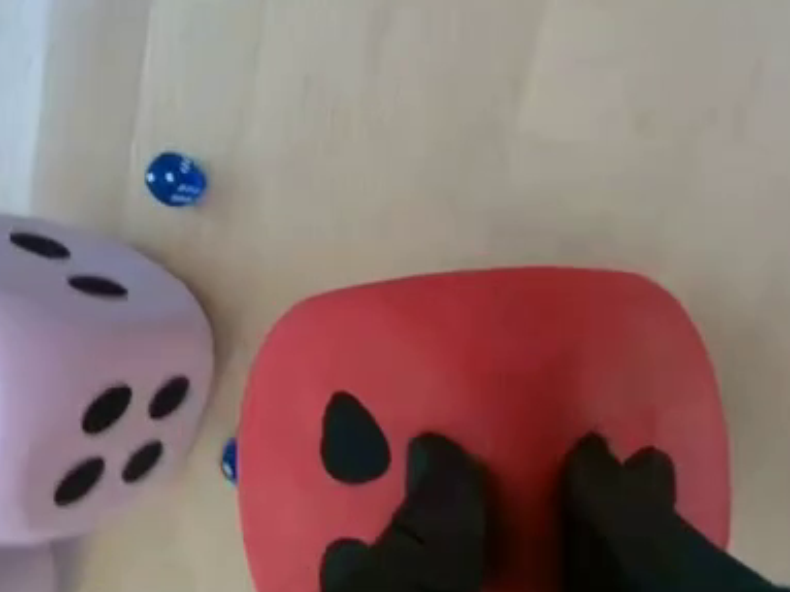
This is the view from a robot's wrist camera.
how wide the tiny blue die seen at <174, 178> is?
Answer:
21 mm
In terms of depth, which comes first from the camera: the pink die seen at <1, 397> or the tiny blue die seen at <174, 178>?
Answer:
The pink die
